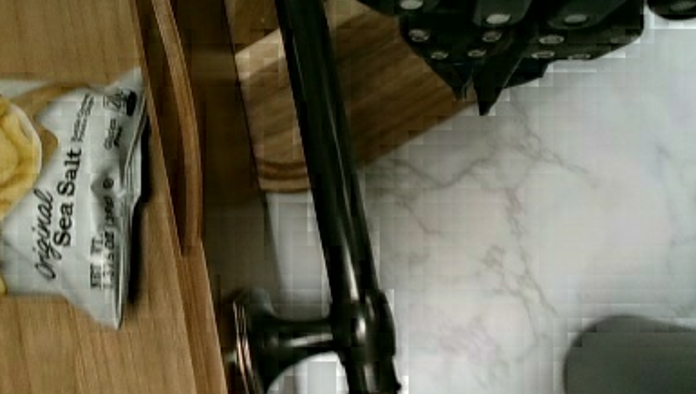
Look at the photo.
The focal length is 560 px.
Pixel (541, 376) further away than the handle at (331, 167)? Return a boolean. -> True
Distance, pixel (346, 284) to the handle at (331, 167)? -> ~5.2 cm
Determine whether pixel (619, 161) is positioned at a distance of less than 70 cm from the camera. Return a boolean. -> True
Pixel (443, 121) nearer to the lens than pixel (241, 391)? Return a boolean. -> False
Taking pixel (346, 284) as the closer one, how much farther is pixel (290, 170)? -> ~7.8 cm
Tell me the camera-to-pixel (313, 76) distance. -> ~24.8 cm
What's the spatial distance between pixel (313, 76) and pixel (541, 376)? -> ~20.7 cm
